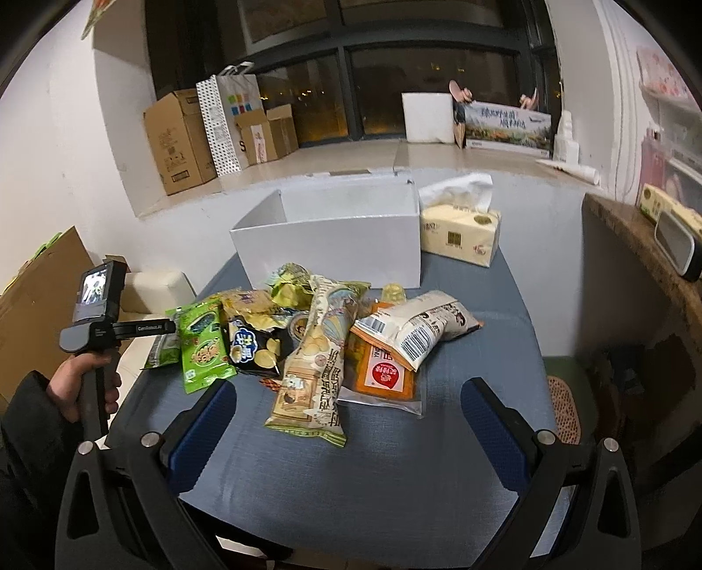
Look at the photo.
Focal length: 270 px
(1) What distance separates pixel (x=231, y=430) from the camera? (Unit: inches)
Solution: It's roughly 10.2 in from the lens.
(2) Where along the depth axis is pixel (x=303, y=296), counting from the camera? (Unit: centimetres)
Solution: 33.6 cm from the camera.
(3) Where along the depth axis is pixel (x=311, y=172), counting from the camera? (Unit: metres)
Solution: Depth: 0.580 m.
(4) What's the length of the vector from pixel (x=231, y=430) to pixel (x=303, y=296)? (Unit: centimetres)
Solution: Just about 18.6 cm.
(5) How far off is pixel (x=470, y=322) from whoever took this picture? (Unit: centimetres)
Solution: Roughly 30.0 cm from the viewpoint.
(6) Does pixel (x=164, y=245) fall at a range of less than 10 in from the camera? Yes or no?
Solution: No
